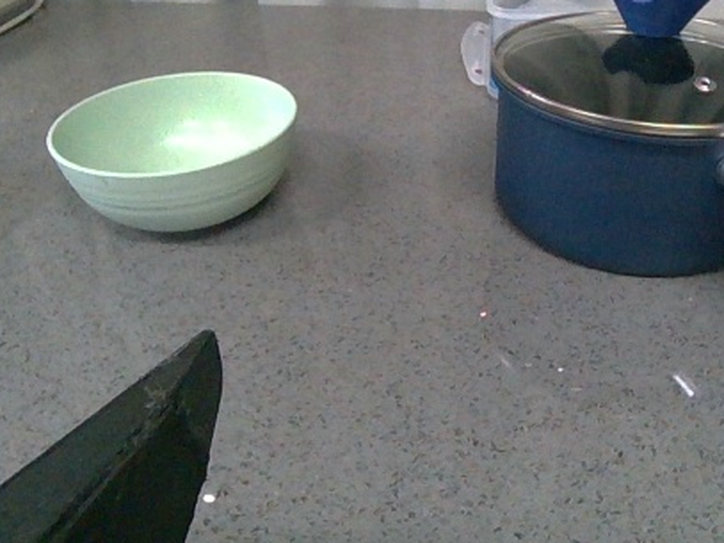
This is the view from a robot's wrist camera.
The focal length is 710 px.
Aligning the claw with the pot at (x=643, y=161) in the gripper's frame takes 8 cm to the right and 8 cm down.
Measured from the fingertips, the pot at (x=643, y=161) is 24 cm away.
